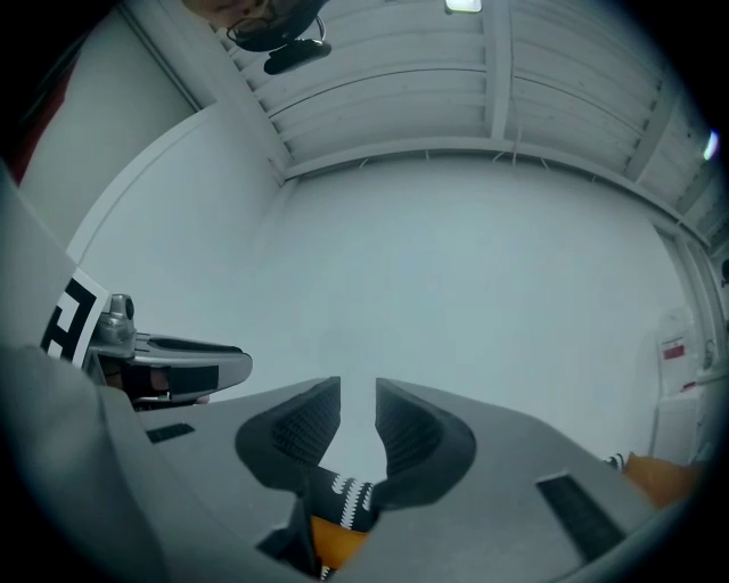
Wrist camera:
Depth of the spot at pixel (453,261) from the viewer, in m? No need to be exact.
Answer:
Estimated at 0.79m.
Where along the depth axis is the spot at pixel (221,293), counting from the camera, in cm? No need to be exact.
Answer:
Maybe 102cm.
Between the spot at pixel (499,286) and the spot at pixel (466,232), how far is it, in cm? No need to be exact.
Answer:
About 35cm.
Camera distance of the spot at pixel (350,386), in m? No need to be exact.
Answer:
Close to 0.66m.
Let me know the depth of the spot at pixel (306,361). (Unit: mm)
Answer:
I'd say 756mm.
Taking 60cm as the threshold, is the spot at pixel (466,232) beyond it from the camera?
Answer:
yes
